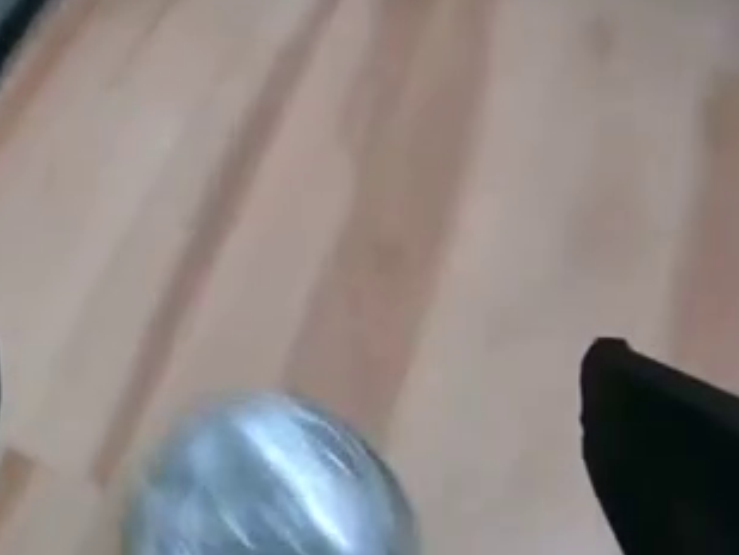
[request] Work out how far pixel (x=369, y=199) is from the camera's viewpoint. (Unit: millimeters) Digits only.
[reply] 332
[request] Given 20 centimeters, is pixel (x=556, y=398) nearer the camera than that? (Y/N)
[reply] N.
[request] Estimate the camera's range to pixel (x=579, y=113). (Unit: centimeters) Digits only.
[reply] 35.7
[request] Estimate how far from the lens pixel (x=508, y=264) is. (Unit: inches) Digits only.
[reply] 12.6
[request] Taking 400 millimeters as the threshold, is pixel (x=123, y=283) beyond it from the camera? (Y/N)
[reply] N.
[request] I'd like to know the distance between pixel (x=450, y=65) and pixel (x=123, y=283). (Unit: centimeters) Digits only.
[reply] 18.2
